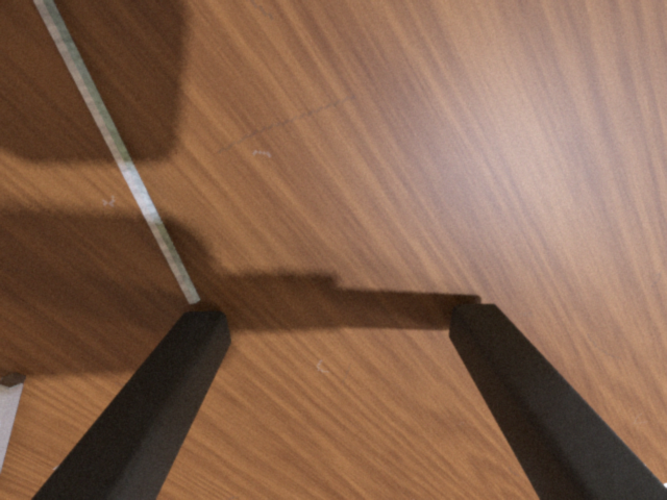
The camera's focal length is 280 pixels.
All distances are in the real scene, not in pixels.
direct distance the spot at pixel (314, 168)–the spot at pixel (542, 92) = 54 millimetres.
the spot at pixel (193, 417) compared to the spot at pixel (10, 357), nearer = The spot at pixel (193, 417).
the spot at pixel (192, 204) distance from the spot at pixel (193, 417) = 49 millimetres.
